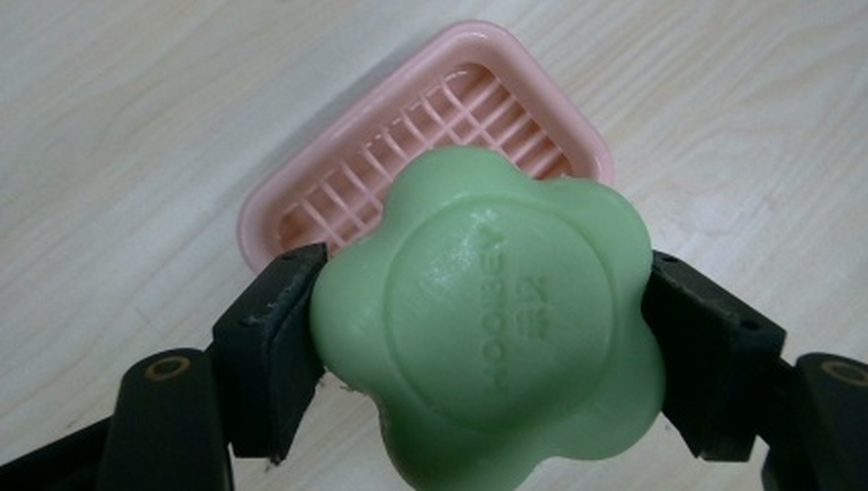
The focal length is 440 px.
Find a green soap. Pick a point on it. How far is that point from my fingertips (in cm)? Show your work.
Where the fingertips would meet: at (474, 271), depth ~ 11.2 cm
Green soap: at (478, 324), depth ~ 7.4 cm
Forward = object depth - fingertip depth = 7.4 - 11.2 = -3.8 cm
Right of the fingertips ~ -0.3 cm
Down from the fingertips ~ 0.7 cm
Straight-line distance = sqrt(forward**2 + right**2 + down**2) = sqrt((-3.8)**2 + (-0.3)**2 + 0.7**2) = 3.9 cm
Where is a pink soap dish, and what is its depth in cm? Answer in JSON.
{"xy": [471, 95], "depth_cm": 17.9}
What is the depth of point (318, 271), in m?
0.09
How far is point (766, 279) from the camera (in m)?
0.20
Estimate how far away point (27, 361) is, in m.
0.17
